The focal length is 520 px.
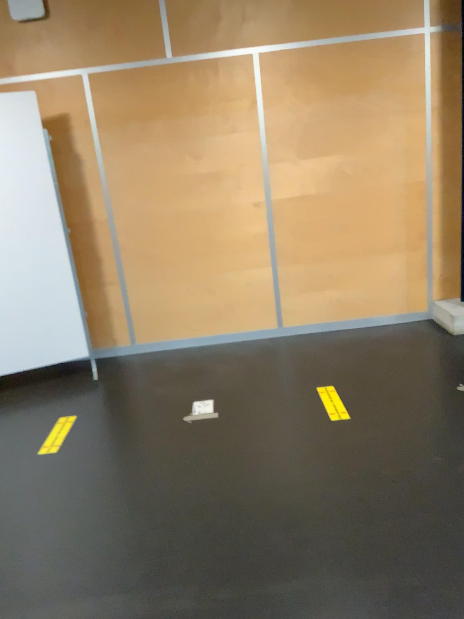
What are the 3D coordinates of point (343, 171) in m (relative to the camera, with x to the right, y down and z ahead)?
(0.81, -0.95, 3.75)

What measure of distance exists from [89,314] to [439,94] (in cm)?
301

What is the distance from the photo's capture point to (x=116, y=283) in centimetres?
395

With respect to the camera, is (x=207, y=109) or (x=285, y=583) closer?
(x=285, y=583)

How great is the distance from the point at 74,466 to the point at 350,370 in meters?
1.77

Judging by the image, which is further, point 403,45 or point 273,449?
point 403,45

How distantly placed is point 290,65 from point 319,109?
351mm

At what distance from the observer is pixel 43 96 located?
3.52m

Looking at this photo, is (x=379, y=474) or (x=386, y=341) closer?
(x=379, y=474)

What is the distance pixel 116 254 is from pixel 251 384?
4.76 feet

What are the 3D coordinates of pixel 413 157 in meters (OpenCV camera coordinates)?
(1.31, -1.05, 3.73)

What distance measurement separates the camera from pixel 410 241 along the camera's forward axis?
12.8 feet

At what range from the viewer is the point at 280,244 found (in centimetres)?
389

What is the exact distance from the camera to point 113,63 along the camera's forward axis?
3506 millimetres

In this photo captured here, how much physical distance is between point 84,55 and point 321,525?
321cm

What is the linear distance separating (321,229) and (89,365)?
6.54ft

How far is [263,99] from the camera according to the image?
3.60 m

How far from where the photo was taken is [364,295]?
13.2 ft

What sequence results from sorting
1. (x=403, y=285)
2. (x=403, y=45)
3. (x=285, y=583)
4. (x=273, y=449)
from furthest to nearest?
(x=403, y=285) → (x=403, y=45) → (x=273, y=449) → (x=285, y=583)

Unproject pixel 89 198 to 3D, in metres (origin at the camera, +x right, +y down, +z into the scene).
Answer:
(-1.03, -0.76, 3.77)

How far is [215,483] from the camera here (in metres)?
2.34

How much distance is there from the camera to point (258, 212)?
3.82 m

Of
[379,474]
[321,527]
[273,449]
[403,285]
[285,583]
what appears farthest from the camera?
[403,285]
